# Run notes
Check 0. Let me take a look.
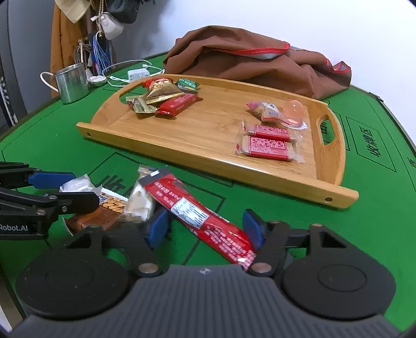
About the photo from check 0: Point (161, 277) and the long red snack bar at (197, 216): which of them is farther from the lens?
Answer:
the long red snack bar at (197, 216)
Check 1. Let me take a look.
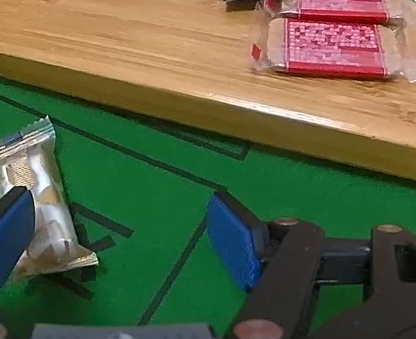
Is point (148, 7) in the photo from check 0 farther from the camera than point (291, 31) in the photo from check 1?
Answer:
yes
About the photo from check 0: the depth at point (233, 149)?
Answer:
about 22.9 cm
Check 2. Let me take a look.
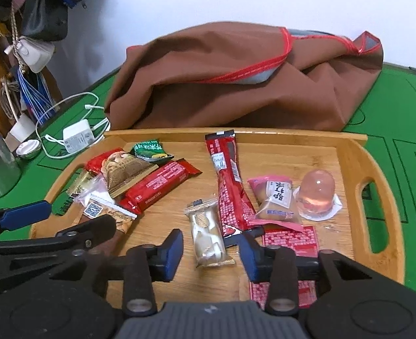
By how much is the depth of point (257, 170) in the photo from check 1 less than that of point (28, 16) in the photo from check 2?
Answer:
25.7 cm
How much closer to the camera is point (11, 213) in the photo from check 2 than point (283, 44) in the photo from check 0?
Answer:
23.2 cm
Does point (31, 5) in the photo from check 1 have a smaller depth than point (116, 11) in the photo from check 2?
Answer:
yes
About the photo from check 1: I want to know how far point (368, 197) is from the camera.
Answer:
about 18.4 cm
